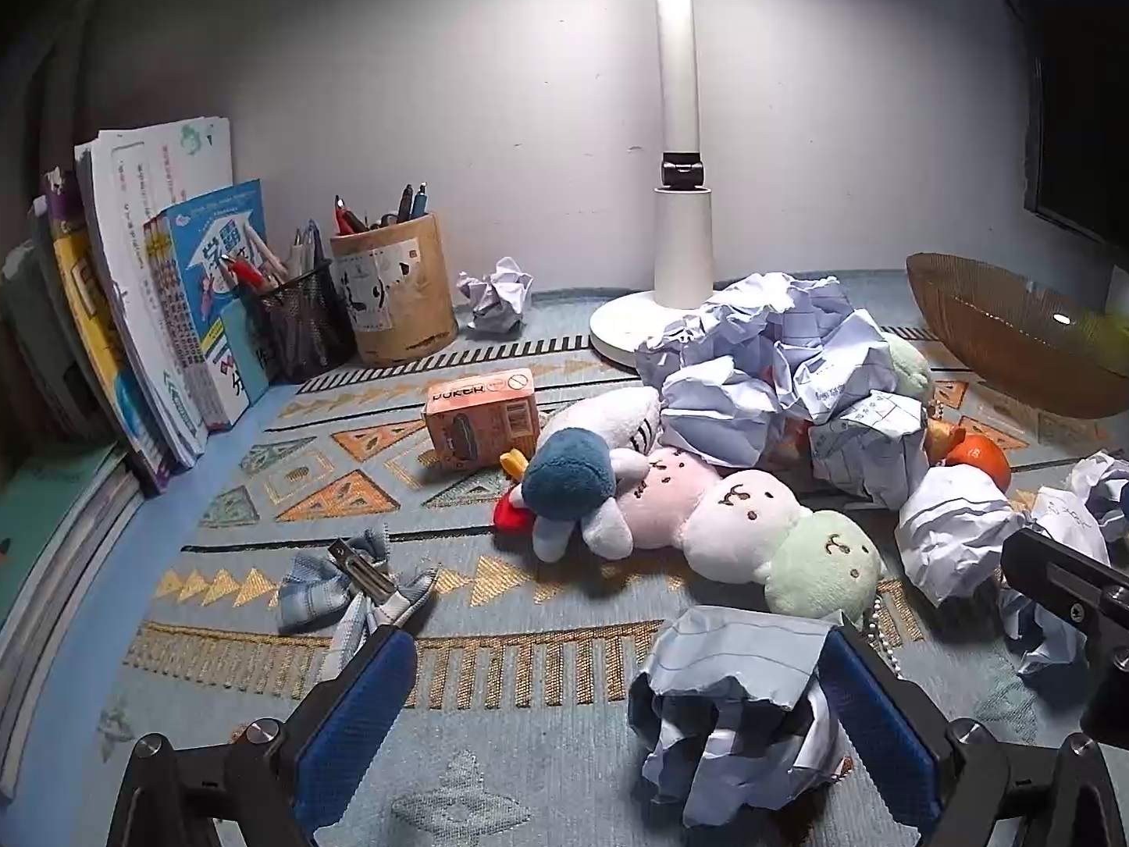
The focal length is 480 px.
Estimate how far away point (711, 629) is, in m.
0.115
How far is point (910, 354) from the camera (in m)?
0.190
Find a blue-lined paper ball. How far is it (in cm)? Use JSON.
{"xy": [728, 719], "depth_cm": 9.6}
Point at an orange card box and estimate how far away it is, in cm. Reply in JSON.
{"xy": [483, 418], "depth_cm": 23.2}
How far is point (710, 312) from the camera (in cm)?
20.5
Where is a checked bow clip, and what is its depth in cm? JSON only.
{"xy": [346, 594], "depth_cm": 17.8}
